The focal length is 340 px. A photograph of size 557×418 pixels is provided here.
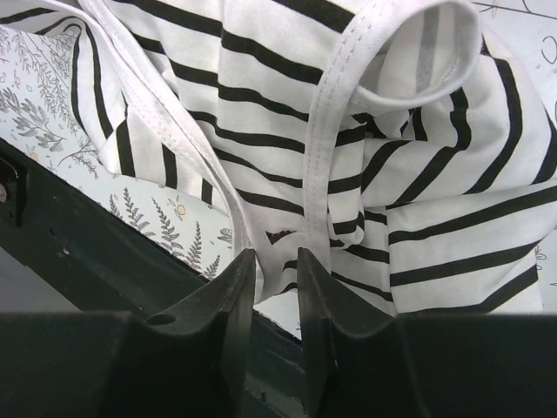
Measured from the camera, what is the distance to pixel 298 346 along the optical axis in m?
0.23

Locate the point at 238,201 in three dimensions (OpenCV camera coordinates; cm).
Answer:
(-1.9, -0.5, 16.2)

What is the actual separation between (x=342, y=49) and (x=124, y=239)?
24.9cm

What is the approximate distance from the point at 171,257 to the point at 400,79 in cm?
20.9

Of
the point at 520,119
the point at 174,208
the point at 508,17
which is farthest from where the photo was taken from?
the point at 174,208

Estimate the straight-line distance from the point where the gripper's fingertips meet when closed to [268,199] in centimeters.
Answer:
2.8

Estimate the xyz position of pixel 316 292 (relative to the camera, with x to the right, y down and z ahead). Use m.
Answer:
(0.010, 0.022, 0.094)

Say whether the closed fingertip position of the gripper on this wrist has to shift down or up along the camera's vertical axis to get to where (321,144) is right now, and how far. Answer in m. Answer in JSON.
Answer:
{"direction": "up", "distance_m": 0.043}

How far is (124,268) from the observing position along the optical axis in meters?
0.29

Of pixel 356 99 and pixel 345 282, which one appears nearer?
pixel 356 99

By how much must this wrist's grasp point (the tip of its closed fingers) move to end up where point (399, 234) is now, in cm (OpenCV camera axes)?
(5.6, -0.9, 0.6)

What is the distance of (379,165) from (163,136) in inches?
3.56

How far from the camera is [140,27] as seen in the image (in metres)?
0.14

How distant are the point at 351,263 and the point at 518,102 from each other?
0.09 metres

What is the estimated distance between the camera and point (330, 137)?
0.385ft

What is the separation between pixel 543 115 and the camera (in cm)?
11.9

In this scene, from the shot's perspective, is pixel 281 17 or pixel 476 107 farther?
pixel 476 107

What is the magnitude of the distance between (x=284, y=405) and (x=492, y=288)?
17.8cm

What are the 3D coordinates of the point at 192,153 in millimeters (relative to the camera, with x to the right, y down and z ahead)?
(-36, -25, 144)

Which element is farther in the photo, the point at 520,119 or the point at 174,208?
the point at 174,208

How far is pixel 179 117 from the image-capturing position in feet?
0.47

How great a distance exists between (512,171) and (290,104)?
0.08 m

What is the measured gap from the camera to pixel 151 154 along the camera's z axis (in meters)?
0.15

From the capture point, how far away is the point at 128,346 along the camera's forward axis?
0.03m

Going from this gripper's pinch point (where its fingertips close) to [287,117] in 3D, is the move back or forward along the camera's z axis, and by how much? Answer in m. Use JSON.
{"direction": "back", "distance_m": 0.027}

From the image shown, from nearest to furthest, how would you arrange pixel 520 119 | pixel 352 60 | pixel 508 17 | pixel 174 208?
1. pixel 352 60
2. pixel 520 119
3. pixel 508 17
4. pixel 174 208

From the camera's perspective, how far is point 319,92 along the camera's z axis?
0.10 meters
